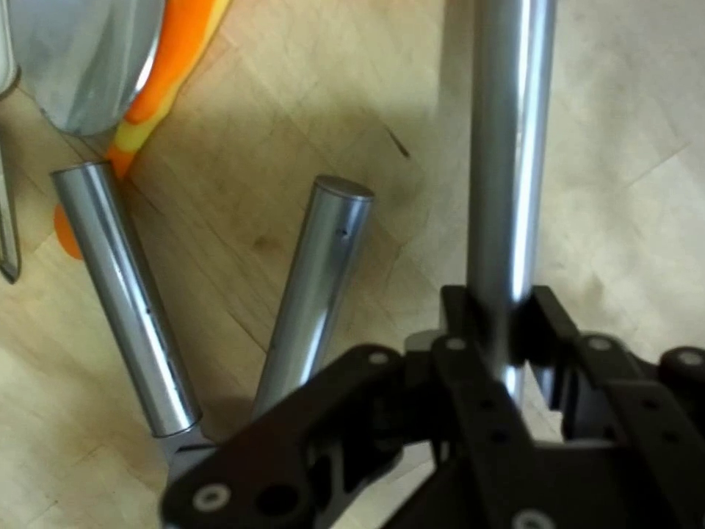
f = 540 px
range to the grey metal handle near (512, 148) (metres): 0.136
pixel (465, 50) distance to camera (metres): 0.164
distance from camera to pixel (528, 394) (metres): 0.199
3D dist pixel (374, 95) to the grey metal handle near (512, 148) (metres): 0.056
depth to pixel (374, 95) (metres): 0.174
nearest to cam (pixel (655, 135)|pixel (149, 335)): pixel (655, 135)
